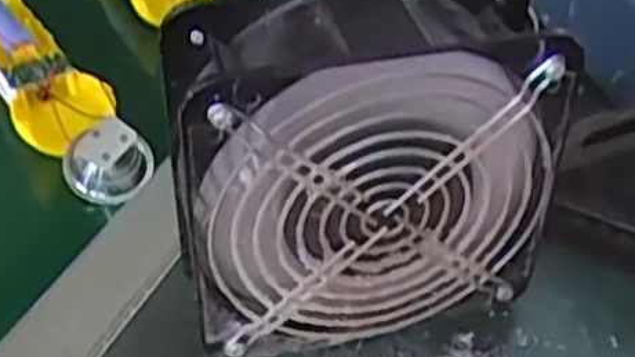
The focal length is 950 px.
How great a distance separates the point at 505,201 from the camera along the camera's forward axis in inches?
15.06

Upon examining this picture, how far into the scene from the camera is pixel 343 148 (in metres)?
0.342

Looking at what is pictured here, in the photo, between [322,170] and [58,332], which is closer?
[322,170]

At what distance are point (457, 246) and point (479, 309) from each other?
2.10 inches

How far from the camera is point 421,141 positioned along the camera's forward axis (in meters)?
0.347

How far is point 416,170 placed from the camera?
0.357 metres

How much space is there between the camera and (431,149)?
0.351 meters

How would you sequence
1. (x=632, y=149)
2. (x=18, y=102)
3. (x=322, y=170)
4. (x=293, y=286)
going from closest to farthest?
(x=322, y=170)
(x=293, y=286)
(x=632, y=149)
(x=18, y=102)

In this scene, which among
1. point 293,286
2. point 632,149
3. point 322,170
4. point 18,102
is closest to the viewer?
point 322,170

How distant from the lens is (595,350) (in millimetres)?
421

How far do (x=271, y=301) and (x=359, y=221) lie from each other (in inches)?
1.99

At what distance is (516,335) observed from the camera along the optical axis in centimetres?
42.6

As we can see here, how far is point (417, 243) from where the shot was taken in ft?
1.263

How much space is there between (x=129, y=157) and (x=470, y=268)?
18.4cm

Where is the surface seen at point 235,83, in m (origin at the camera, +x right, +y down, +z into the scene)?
(-0.027, -0.031, 0.313)

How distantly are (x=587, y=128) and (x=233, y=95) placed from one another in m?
0.235

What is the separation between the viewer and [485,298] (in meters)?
0.428

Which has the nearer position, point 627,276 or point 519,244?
point 519,244

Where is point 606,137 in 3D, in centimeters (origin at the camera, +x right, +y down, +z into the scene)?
(14.0, -2.0, 45.3)

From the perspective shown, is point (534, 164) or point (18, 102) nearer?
point (534, 164)

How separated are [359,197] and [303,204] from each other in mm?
21

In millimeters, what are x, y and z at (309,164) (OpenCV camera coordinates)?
(-3, -5, 338)

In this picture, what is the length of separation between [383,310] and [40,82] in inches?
9.60
